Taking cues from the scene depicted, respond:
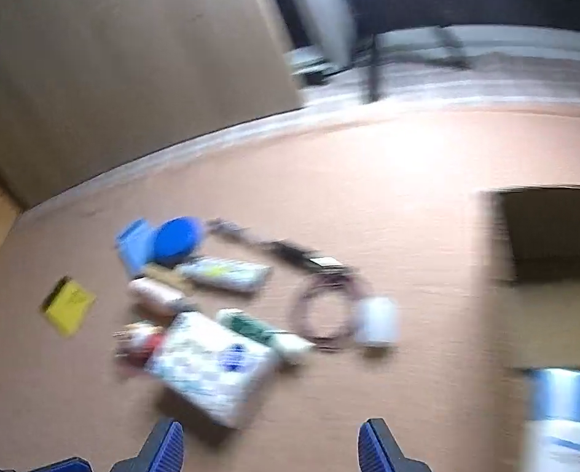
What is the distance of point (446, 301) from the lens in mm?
232

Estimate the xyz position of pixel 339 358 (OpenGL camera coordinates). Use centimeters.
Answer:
(3.2, -7.7, -23.1)

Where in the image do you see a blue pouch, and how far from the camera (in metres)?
[139, 242], 0.379 metres

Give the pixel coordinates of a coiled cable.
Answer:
(323, 313)

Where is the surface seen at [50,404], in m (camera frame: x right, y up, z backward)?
(-0.233, -0.150, -0.287)

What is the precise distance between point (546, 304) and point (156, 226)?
0.36 m

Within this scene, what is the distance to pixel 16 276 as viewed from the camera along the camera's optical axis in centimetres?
47.2

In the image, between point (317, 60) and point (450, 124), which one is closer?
point (450, 124)

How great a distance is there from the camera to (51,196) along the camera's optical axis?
59.1 cm

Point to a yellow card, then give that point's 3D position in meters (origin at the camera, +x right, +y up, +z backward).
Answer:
(68, 304), at (-0.246, -0.065, -0.367)

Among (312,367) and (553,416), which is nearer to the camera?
(553,416)

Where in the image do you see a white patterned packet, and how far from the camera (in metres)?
(212, 369), 0.222 metres

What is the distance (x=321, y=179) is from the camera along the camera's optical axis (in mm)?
347

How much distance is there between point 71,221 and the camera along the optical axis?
490 mm

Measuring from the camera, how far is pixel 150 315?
1.022ft

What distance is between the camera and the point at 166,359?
24.0 centimetres

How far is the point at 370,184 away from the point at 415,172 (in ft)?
0.13

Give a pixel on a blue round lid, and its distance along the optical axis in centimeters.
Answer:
(179, 239), 34.1 centimeters

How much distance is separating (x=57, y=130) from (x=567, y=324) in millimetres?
654

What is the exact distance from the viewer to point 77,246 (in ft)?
1.44

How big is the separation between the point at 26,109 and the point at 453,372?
648 millimetres

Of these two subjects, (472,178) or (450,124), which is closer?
(472,178)

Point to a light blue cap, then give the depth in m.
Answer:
(569, 399), 0.138 m
